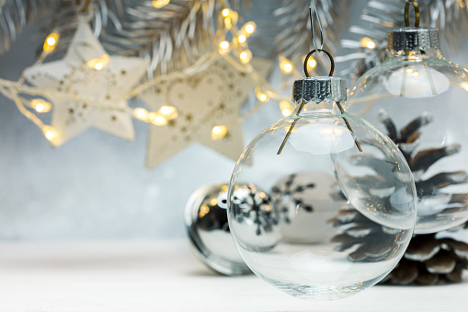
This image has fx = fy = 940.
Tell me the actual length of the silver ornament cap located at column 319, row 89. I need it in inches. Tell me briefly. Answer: About 0.8 inches.
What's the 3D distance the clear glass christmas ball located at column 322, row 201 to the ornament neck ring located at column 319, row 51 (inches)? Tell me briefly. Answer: That's roughly 2.3 inches.
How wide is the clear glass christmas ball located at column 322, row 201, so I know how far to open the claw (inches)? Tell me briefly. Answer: The clear glass christmas ball located at column 322, row 201: about 2.7 inches.
